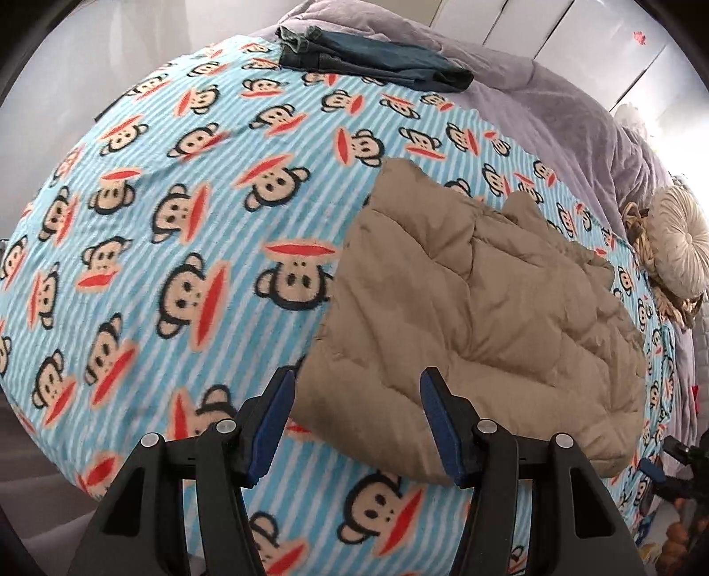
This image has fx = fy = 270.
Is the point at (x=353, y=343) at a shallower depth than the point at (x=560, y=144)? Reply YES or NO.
YES.
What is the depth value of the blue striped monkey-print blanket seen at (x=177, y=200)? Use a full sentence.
The range from the camera to the blue striped monkey-print blanket seen at (x=177, y=200) is 238 millimetres.
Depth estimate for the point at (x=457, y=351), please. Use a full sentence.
The photo places the point at (x=457, y=351) at a depth of 214 millimetres.
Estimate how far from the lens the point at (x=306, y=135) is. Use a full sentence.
From the look of it, the point at (x=306, y=135) is 300 millimetres from the camera.
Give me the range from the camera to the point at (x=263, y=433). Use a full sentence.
Along the camera's viewing axis, the point at (x=263, y=433) is 74 millimetres out.
